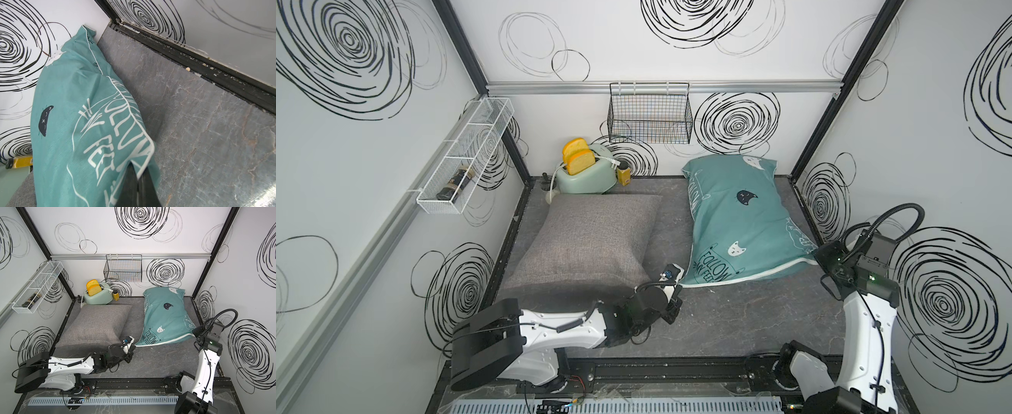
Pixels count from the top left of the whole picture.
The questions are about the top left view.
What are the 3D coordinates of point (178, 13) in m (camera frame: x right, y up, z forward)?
(0.085, 0.177, 0.244)

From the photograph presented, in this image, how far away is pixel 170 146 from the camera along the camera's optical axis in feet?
0.908

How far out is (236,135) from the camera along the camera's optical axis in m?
0.220

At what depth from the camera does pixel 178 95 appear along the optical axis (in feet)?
0.949

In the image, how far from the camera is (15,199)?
377 mm

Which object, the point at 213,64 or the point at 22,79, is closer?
the point at 213,64

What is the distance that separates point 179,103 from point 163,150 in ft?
0.379

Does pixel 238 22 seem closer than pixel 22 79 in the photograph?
Yes

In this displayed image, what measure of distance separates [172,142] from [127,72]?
0.246 meters

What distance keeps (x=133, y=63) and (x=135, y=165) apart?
342 mm

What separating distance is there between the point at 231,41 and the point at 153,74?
0.181 meters

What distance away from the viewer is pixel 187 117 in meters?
0.270

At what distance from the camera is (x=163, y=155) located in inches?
11.06

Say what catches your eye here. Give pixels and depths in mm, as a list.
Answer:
- black frame rail (225, 75): 286 mm

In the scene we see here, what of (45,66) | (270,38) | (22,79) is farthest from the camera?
(22,79)

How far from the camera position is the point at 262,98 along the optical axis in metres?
0.226

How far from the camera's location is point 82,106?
0.723 feet

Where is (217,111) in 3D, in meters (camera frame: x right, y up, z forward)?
(0.166, -0.016, 0.242)
